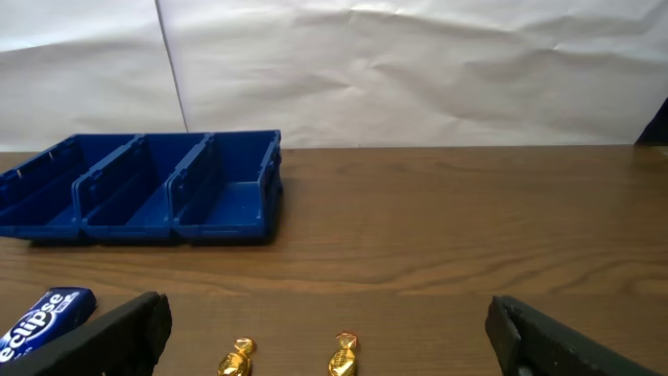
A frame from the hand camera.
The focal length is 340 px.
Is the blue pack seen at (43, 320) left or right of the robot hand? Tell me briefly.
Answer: Looks like left.
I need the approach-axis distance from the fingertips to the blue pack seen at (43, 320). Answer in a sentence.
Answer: It's 0.114 m.
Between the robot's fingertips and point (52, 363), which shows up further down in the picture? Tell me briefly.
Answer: In the picture, point (52, 363) appears further down.
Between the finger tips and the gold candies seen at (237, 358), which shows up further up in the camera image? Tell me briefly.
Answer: In the camera image, the finger tips appear further up.
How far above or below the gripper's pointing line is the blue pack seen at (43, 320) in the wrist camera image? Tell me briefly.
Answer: Estimate: 0.147 m down.
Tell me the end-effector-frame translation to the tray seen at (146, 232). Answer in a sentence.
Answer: Move the gripper 0.205 m to the left, 0.140 m down and 0.226 m forward.
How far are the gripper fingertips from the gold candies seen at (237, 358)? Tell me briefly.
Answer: About 0.204 m straight-line.
